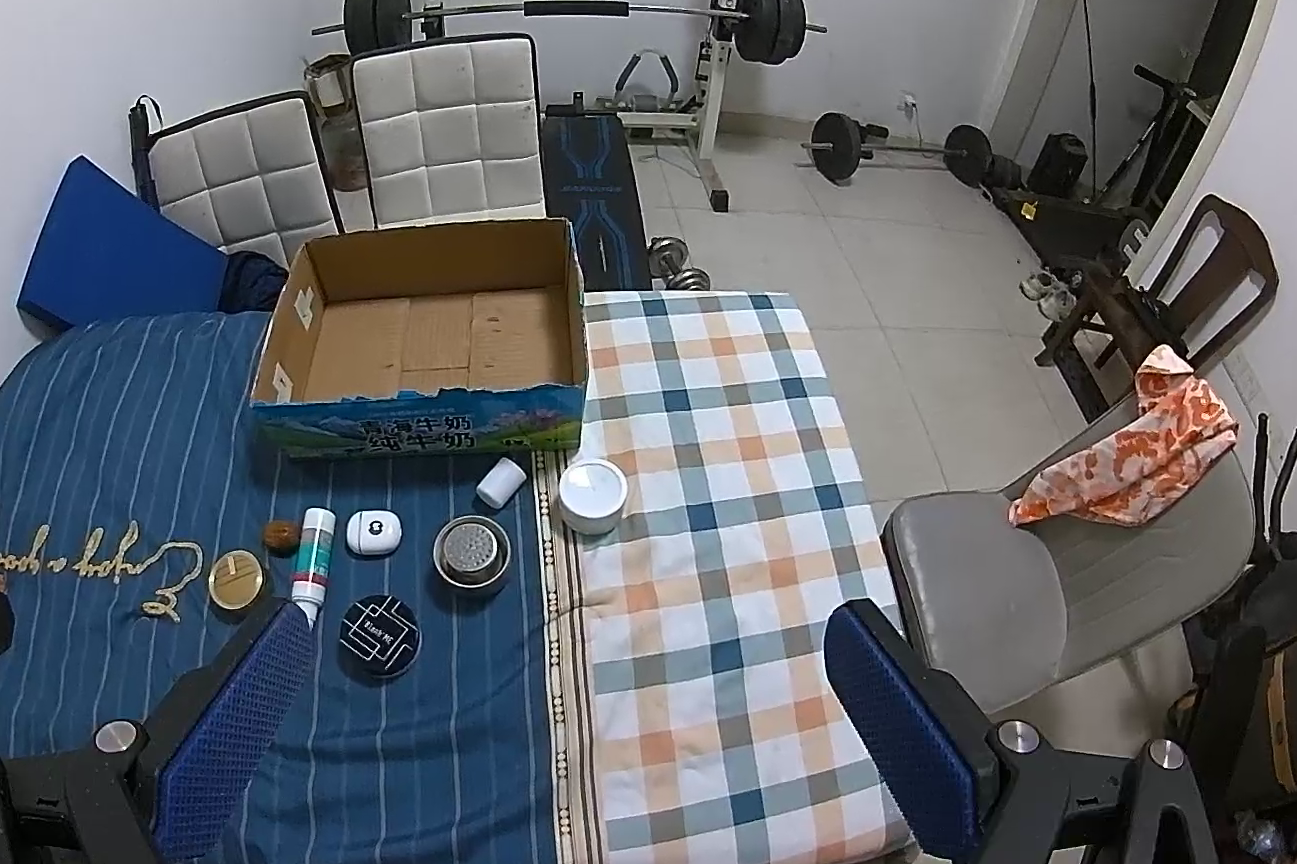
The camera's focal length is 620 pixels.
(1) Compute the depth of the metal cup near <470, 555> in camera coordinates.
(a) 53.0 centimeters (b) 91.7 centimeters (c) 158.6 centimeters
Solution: (a)
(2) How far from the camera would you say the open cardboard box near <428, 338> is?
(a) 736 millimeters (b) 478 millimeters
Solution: (a)
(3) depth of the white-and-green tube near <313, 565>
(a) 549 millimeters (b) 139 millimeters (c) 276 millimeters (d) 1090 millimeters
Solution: (a)
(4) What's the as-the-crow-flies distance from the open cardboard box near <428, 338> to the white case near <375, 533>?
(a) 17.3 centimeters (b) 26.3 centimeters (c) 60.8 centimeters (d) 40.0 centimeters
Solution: (b)
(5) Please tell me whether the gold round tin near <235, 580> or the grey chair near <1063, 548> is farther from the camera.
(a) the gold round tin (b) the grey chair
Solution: (b)
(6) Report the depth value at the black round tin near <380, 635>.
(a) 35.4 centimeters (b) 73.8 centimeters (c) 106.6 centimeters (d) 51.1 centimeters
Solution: (d)
